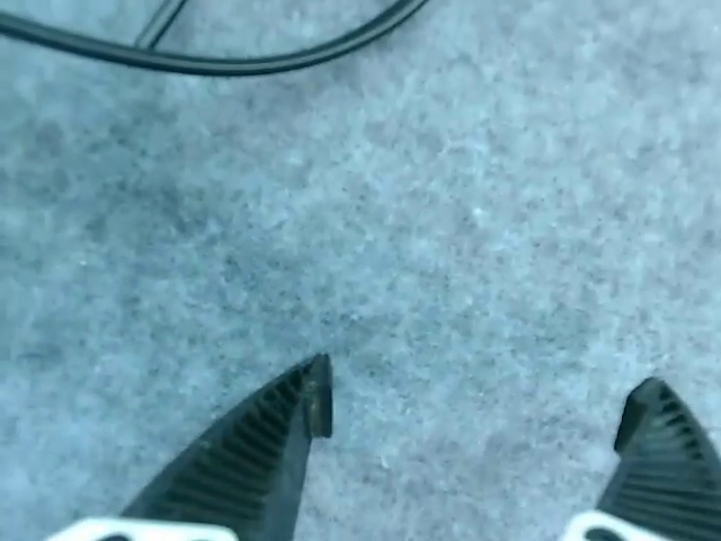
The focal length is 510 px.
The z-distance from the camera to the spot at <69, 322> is 0.11 m.
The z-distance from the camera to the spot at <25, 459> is 0.11 m.
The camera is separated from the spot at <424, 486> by 0.12 m.
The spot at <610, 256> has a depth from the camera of 0.13 m.
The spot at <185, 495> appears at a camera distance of 0.08 m.
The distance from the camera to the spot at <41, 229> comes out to 0.11 m.
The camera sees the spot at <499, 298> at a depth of 0.12 m.
